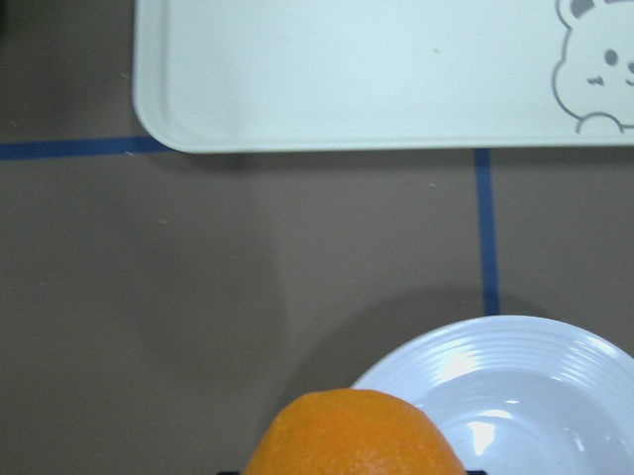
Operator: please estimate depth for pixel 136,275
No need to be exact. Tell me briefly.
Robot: Estimated at 0.27 m.
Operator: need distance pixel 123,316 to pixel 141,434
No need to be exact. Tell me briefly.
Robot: Roughly 0.07 m.
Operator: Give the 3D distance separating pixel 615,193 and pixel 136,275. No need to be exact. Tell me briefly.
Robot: I'd say 0.30 m.
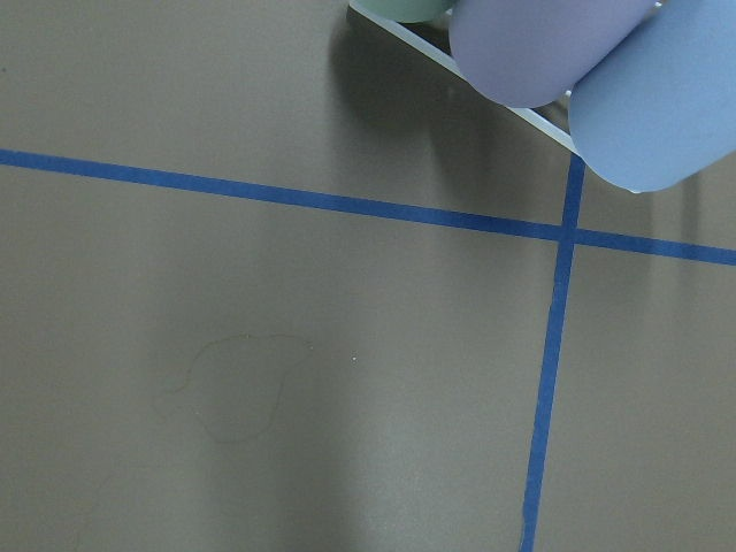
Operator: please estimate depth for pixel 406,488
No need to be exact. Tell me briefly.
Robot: Estimated at 0.34 m.
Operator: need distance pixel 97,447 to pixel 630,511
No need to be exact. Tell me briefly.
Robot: Roughly 0.34 m.
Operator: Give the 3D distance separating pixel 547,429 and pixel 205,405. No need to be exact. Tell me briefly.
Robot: I'd say 0.22 m.
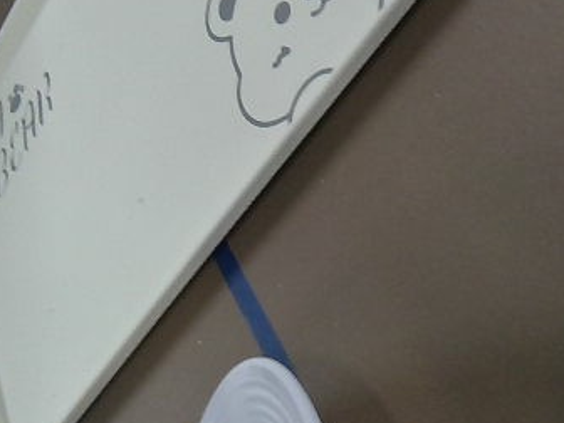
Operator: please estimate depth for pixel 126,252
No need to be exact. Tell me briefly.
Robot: Estimated at 0.38 m.
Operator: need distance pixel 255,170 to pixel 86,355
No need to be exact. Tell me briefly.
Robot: Roughly 0.15 m.
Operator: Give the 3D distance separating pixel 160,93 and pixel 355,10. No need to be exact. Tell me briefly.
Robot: I'd say 0.13 m.
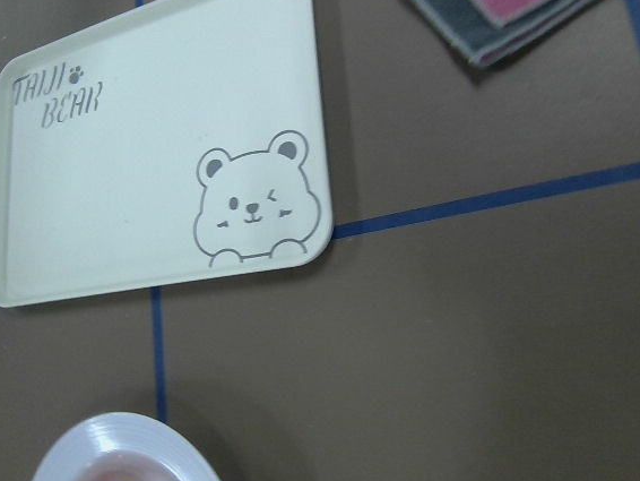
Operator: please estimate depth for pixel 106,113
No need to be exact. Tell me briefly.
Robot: Estimated at 0.49 m.
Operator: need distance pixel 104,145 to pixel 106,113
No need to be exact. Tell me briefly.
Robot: Roughly 0.03 m.
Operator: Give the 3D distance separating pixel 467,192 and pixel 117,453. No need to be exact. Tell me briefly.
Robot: I'd say 0.32 m.
